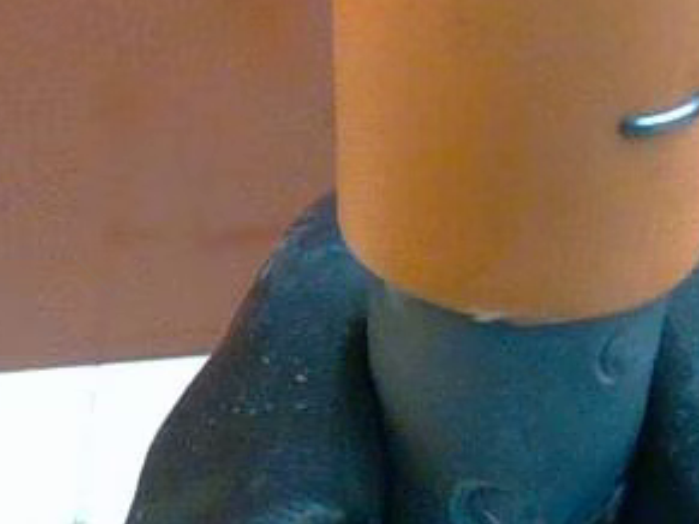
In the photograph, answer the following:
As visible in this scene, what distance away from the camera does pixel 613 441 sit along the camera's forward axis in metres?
0.067

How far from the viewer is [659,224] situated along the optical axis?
0.190ft

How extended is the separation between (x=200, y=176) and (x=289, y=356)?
2.813 ft

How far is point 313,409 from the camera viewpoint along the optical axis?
0.066 m

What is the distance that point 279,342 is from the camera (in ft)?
0.231

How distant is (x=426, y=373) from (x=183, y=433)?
0.66 inches

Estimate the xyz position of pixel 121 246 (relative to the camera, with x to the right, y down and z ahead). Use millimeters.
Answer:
(-221, -16, 964)

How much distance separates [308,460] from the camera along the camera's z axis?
6.3 cm

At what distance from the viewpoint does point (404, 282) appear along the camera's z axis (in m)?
0.061

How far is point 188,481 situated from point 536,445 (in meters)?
0.023

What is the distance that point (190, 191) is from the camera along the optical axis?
924 millimetres

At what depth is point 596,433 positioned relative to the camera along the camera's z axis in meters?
0.066

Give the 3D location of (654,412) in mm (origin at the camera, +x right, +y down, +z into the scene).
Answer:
(21, 10, 68)

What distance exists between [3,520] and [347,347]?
0.974 meters

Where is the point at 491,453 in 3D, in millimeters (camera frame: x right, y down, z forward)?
(10, 13, 66)

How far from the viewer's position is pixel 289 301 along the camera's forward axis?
0.240ft

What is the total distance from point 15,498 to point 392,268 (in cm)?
99.4
